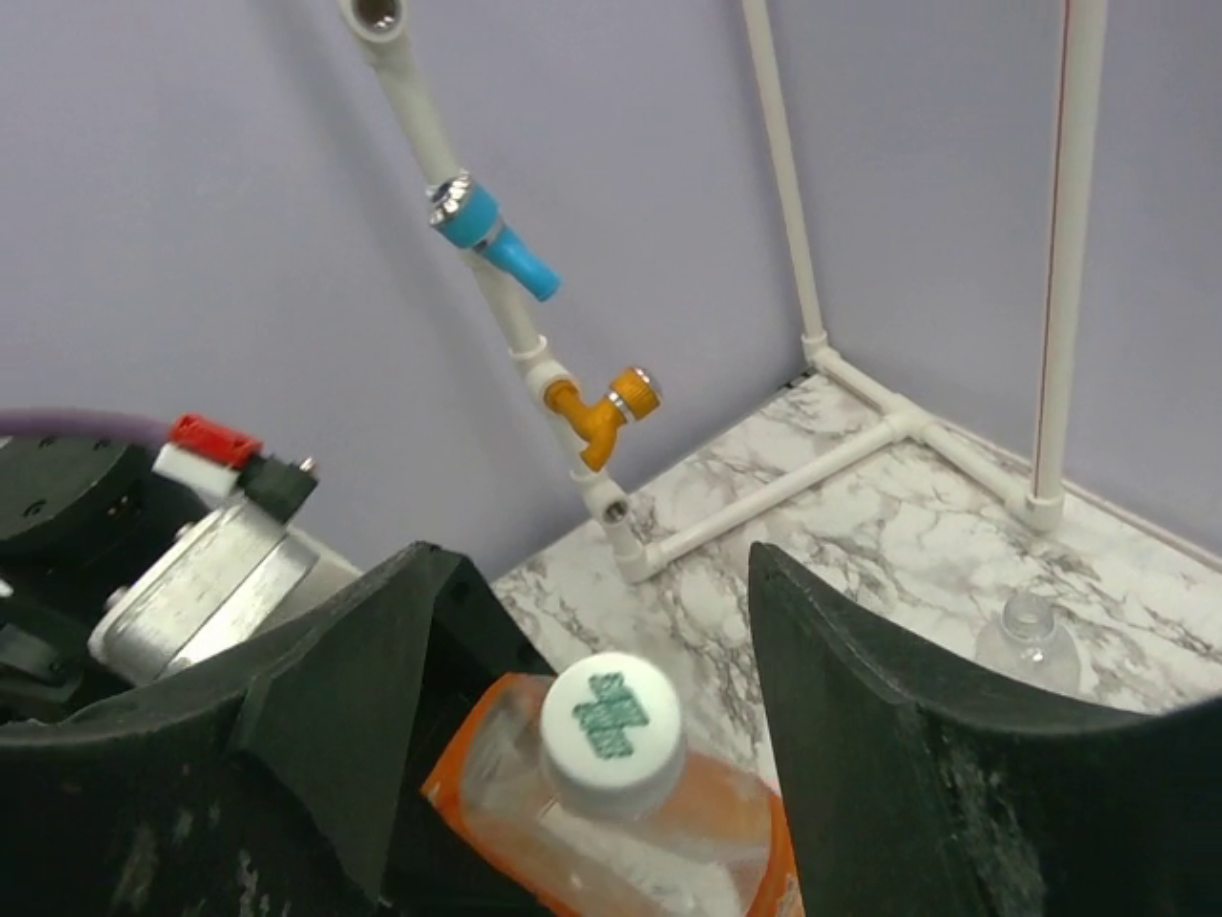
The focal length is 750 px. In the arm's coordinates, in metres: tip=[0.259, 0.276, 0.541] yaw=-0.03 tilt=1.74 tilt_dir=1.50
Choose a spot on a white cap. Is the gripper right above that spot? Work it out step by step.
White cap: pixel (613, 717)
Going straight down, the gripper lands at: (626, 648)
Offset right in the image: about -0.004 m
Offset up in the image: about -0.016 m
Image right, in the arm's axes = (cos(yaw), sin(yaw)) = (cos(-0.03), sin(-0.03)) = (1.000, -0.030)
Image up, in the arm's axes = (-sin(yaw), cos(yaw)) = (0.030, 1.000)
Move = offset right * image right + offset up * image up = -0.004 * (1.000, -0.030) + (-0.016) * (0.030, 1.000) = (-0.004, -0.016) m
New position = tip + move = (0.259, 0.276) + (-0.004, -0.016) = (0.255, 0.260) m
Distance to move = sqrt((-0.004)^2 + (-0.016)^2) = 0.016 m
Lined up (within 0.02 m)? 0.016 < 0.02, so yes
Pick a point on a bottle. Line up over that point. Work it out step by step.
Bottle: pixel (569, 778)
Going straight down, the gripper lands at: (626, 648)
Offset right in the image: about -0.013 m
Offset up in the image: about -0.026 m
Image right, in the arm's axes = (cos(yaw), sin(yaw)) = (cos(-0.03), sin(-0.03)) = (1.000, -0.030)
Image up, in the arm's axes = (-sin(yaw), cos(yaw)) = (0.030, 1.000)
Move = offset right * image right + offset up * image up = -0.013 * (1.000, -0.030) + (-0.026) * (0.030, 1.000) = (-0.014, -0.026) m
New position = tip + move = (0.259, 0.276) + (-0.014, -0.026) = (0.245, 0.250) m
Distance to move = sqrt((-0.014)^2 + (-0.026)^2) = 0.030 m
Lined up before moving (within 0.02 m)? 0.030 >= 0.02, so no
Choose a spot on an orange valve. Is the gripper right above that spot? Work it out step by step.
Orange valve: pixel (634, 396)
Going straight down, the gripper lands at: (626, 648)
Offset right in the image: about -0.040 m
Offset up in the image: about 0.368 m
Image right, in the arm's axes = (cos(yaw), sin(yaw)) = (cos(-0.03), sin(-0.03)) = (1.000, -0.030)
Image up, in the arm's axes = (-sin(yaw), cos(yaw)) = (0.030, 1.000)
Move = offset right * image right + offset up * image up = -0.040 * (1.000, -0.030) + 0.368 * (0.030, 1.000) = (-0.029, 0.369) m
New position = tip + move = (0.259, 0.276) + (-0.029, 0.369) = (0.230, 0.645) m
Distance to move = sqrt((-0.029)^2 + 0.369^2) = 0.370 m
Lined up (within 0.02 m)? 0.370 >= 0.02, so no
